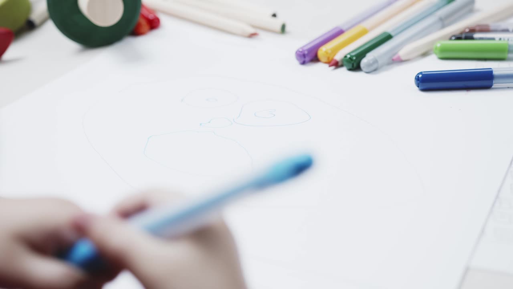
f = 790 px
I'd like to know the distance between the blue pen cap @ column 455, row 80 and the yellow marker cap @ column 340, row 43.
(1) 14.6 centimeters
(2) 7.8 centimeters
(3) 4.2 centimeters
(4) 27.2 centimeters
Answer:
2
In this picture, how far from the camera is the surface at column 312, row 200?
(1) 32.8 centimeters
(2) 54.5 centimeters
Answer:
1
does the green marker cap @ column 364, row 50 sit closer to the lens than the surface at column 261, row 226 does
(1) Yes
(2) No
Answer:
2
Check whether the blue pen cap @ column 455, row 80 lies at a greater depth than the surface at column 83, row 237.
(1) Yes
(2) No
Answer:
1
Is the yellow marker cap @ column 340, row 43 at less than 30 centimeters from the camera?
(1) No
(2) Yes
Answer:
1
